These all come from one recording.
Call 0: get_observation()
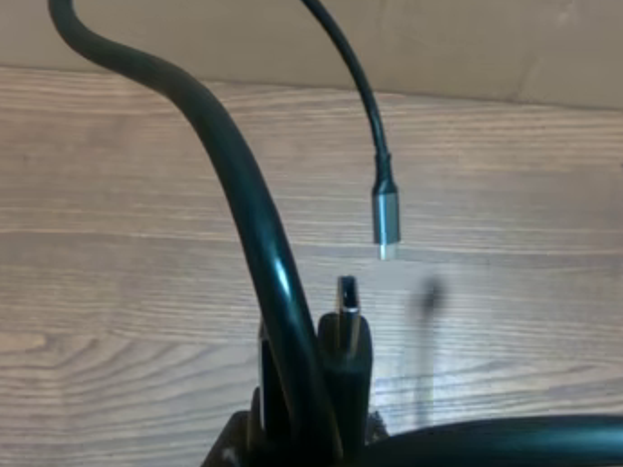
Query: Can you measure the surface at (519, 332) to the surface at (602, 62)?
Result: 25.5 centimeters.
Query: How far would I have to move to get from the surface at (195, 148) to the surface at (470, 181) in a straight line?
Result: 25.4 centimeters.
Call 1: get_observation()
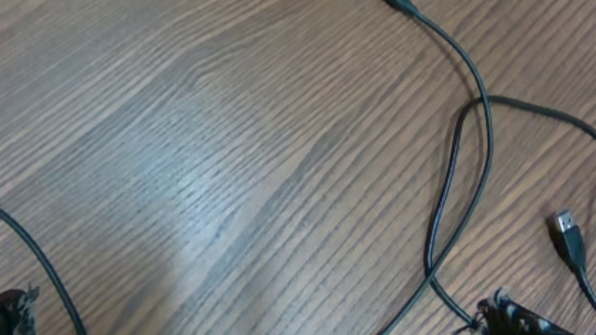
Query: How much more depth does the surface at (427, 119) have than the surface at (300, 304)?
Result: 5.1 centimeters.
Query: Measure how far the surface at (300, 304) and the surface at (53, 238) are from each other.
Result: 15.6 centimeters.
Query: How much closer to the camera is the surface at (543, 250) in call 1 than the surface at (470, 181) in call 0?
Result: 18.2 centimeters.
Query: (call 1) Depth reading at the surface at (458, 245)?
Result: 33.9 centimeters.
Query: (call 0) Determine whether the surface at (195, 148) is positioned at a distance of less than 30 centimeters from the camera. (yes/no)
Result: No.
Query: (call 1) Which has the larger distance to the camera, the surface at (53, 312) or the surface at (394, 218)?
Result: The surface at (394, 218).
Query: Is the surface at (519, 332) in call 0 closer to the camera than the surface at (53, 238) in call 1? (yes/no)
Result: No.
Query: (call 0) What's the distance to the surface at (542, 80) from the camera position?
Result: 54.8 centimeters.
